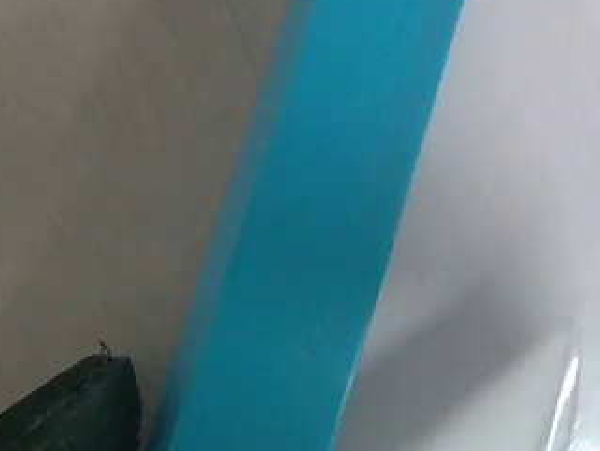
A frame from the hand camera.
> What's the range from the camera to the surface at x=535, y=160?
Judging by eye, the surface at x=535, y=160 is 11.6 centimeters from the camera.
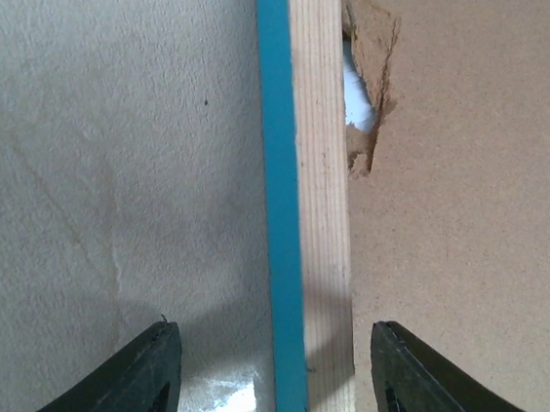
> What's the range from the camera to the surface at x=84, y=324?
Judging by eye, the surface at x=84, y=324 is 8.9 centimeters from the camera.
